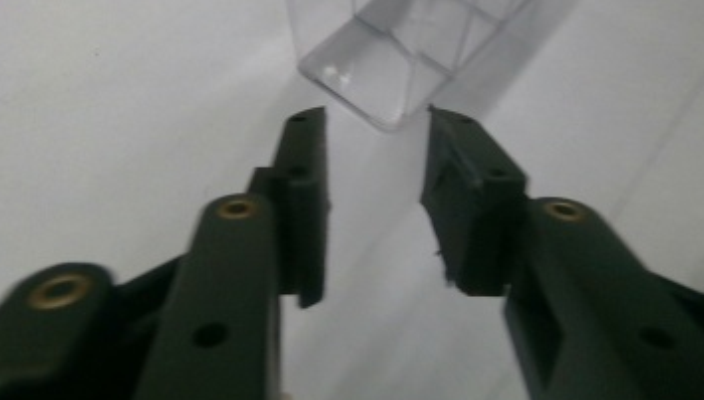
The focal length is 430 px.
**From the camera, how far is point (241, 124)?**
183 millimeters

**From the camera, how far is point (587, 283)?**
62 millimeters

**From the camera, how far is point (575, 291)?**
61 millimeters

